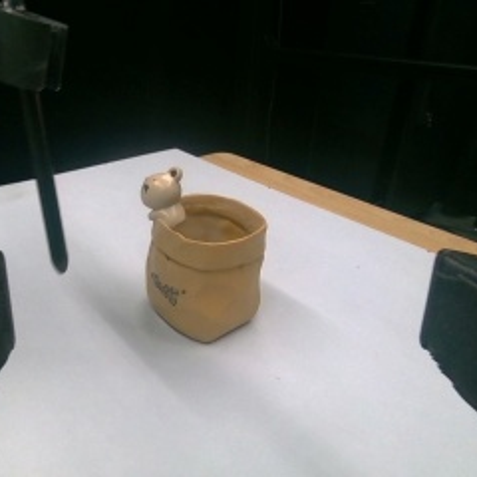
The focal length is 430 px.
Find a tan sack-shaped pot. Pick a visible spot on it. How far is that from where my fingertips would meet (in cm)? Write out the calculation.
Where the fingertips would meet: pixel (210, 263), depth: about 11.2 cm
Tan sack-shaped pot: pixel (207, 251), depth: about 25.7 cm
Forward = object depth - fingertip depth = 25.7 - 11.2 = 14.5 cm
Right of the fingertips: about 1.0 cm
Down from the fingertips: about 0.1 cm
Distance = sqrt(forward^2 + right^2 + down^2) = sqrt(14.5^2 + 1.0^2 + 0.1^2) = 14.5 cm
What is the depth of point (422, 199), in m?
1.69
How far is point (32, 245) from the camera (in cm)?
40.7
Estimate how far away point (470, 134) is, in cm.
168.8
